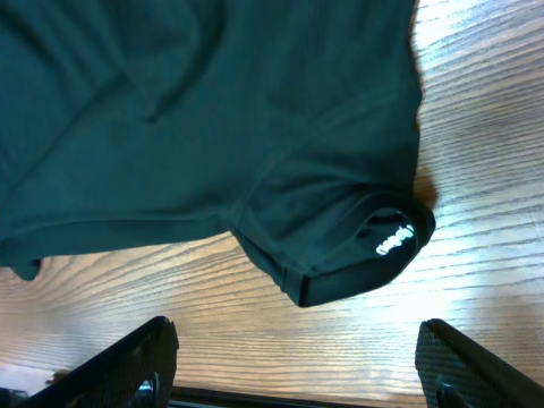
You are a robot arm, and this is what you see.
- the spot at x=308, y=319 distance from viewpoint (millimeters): 325
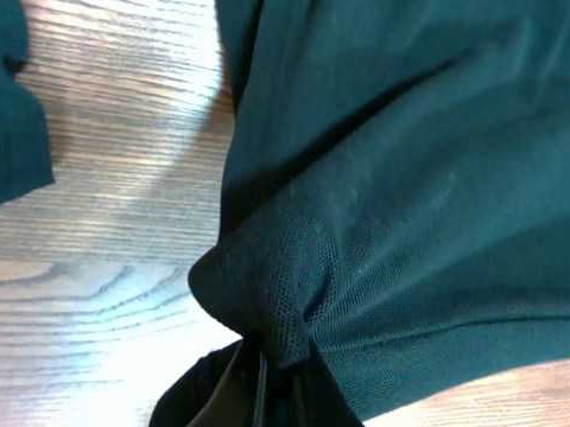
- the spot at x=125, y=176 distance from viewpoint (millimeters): 217
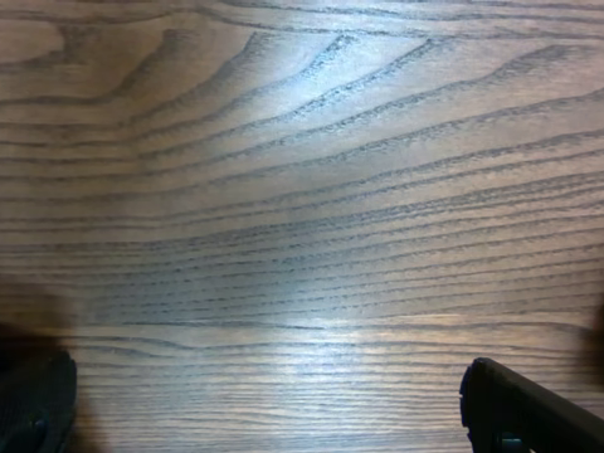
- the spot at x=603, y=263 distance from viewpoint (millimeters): 201
